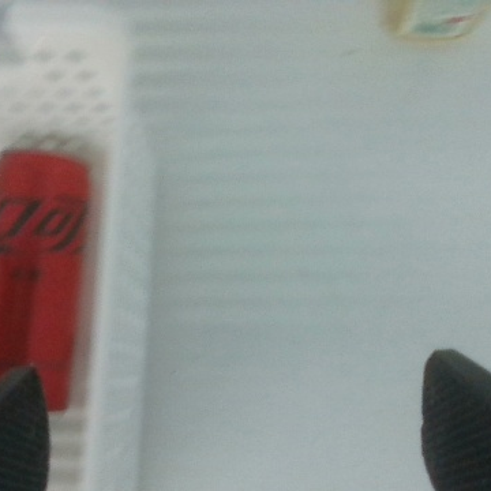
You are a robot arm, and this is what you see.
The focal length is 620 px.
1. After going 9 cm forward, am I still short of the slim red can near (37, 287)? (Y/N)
Y
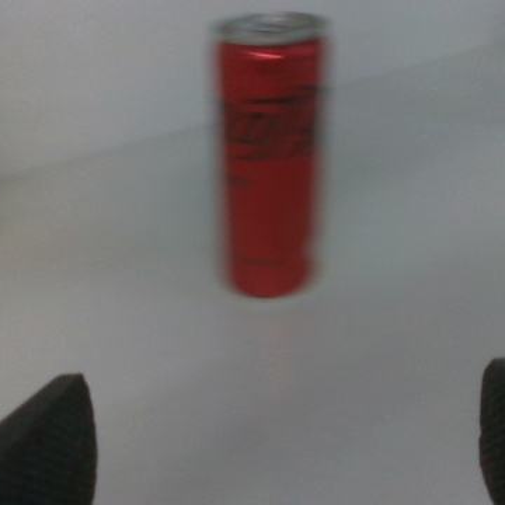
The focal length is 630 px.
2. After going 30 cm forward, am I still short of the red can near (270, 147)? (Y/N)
N
